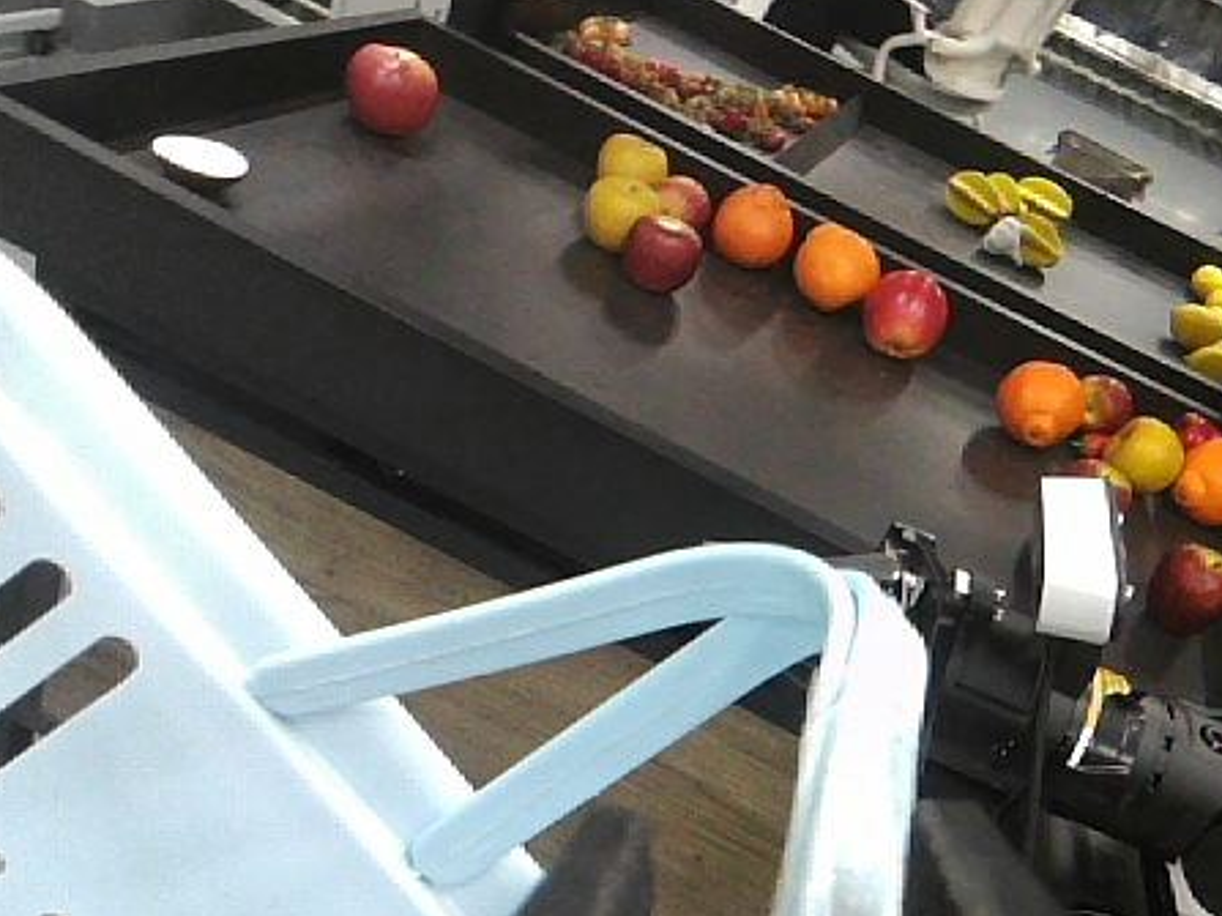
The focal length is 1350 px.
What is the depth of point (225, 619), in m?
0.23
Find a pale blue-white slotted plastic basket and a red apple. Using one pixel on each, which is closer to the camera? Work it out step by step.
Pale blue-white slotted plastic basket: pixel (228, 879), depth: about 24.9 cm
Red apple: pixel (660, 258), depth: about 105.3 cm
Compare the depths: 24.9 < 105.3
Closer: pale blue-white slotted plastic basket
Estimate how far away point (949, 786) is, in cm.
52.6
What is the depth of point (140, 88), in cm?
95.7
